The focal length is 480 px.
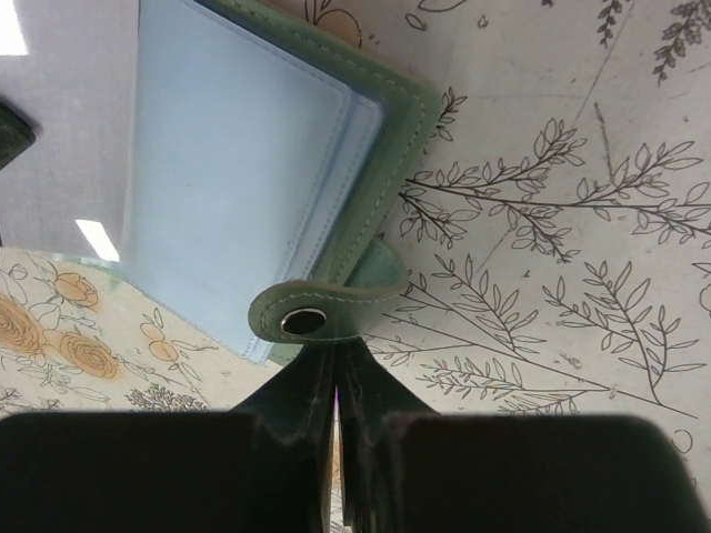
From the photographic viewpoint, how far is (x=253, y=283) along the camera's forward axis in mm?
132

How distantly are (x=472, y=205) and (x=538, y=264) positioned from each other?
0.075 feet

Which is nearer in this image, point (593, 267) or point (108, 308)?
point (593, 267)

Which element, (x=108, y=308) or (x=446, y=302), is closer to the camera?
(x=446, y=302)

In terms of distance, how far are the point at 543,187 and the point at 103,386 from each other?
199mm

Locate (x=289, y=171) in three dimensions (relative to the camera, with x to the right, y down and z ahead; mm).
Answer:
(-15, -22, 110)

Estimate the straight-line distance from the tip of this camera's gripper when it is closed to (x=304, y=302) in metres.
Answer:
0.05

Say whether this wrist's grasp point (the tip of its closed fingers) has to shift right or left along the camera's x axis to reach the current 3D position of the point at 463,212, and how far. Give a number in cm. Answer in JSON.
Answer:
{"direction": "right", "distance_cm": 3.2}

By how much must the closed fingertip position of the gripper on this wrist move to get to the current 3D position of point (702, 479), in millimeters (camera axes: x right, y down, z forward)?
(113, 46, 1)

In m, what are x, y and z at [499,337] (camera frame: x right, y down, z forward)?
(0.041, 0.020, 0.137)

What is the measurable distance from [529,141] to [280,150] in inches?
2.13

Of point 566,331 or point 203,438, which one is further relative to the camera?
point 566,331

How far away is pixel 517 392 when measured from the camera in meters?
0.15

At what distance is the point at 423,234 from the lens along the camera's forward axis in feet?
0.41

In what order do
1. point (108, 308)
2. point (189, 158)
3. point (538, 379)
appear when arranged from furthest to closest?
point (108, 308) → point (538, 379) → point (189, 158)

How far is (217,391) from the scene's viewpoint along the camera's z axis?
0.19 m

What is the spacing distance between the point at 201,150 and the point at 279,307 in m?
0.04

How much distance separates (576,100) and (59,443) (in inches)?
4.02

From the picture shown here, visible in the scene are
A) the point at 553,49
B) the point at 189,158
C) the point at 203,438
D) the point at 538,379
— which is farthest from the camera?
the point at 538,379

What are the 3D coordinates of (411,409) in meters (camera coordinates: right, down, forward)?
(0.009, 0.024, 0.079)

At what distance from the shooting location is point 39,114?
115mm

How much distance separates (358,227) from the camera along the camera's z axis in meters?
0.12

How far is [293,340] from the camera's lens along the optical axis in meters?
0.11

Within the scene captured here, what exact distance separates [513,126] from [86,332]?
0.577 feet

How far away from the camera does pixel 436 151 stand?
11.0 cm

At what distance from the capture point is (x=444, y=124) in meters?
0.11

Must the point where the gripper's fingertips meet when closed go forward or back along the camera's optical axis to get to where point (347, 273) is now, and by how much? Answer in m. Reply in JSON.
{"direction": "back", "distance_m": 0.024}
